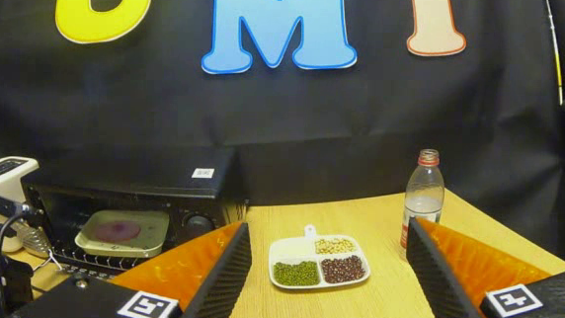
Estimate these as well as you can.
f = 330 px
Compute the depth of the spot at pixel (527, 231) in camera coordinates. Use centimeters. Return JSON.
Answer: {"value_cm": 70.5}
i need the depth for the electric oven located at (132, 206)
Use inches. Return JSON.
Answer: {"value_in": 15.1}
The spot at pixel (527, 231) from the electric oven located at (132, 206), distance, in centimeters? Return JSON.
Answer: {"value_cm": 96.8}
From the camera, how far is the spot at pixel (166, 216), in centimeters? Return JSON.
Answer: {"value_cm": 41.3}
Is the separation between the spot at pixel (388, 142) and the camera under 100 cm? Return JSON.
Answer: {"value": true}
